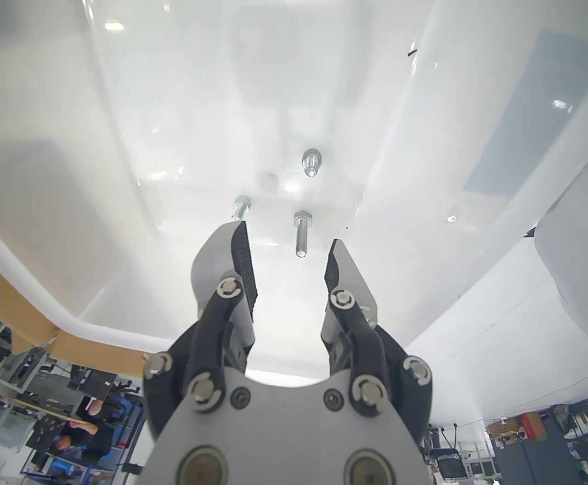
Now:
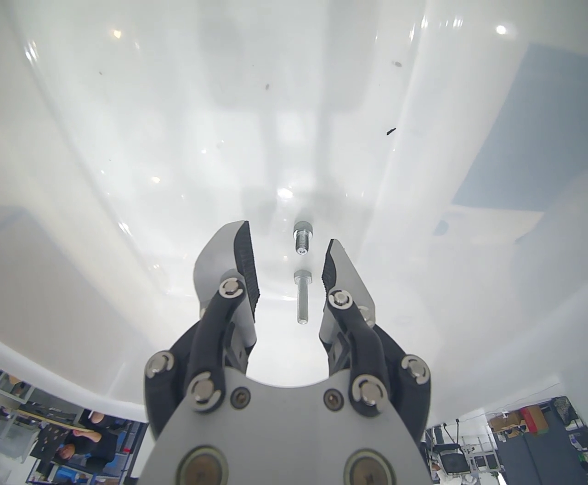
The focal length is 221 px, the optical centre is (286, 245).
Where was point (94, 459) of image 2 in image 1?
[90, 452]
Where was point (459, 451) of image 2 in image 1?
[457, 456]
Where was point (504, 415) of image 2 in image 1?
[503, 421]
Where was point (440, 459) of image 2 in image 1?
[437, 463]
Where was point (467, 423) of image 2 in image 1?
[465, 428]
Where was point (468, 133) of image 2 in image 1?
[510, 60]
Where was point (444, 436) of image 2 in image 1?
[441, 441]
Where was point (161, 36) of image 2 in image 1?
out of view
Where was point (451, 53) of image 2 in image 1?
out of view
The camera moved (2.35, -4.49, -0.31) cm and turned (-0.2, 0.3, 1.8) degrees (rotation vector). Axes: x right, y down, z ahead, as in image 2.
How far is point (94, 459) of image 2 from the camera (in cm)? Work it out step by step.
Match in image 1: (90, 452)
Lens distortion: too large to triangulate
Depth by eye ≈ 321.2 cm
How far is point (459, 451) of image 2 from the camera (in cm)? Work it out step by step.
Match in image 1: (457, 456)
Lens distortion: too large to triangulate
Depth by eye ≈ 320.2 cm
